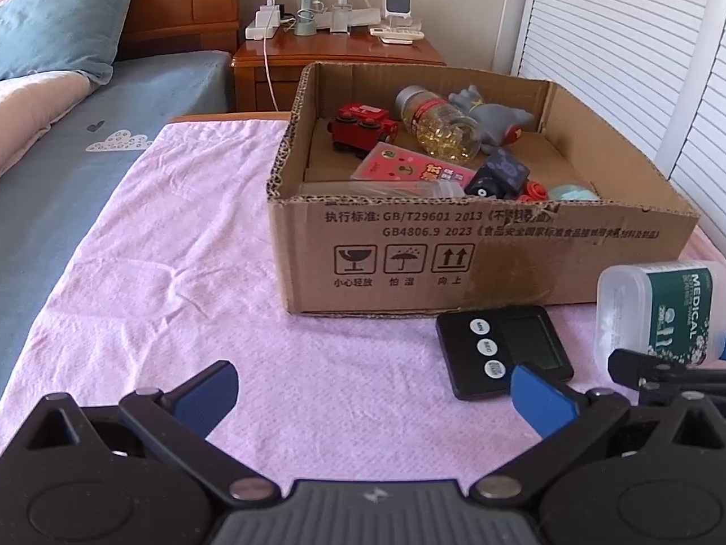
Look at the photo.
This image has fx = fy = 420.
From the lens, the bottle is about 12 inches away.
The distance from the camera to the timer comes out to 8 inches.
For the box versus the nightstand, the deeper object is the nightstand.
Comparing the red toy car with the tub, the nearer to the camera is the tub.
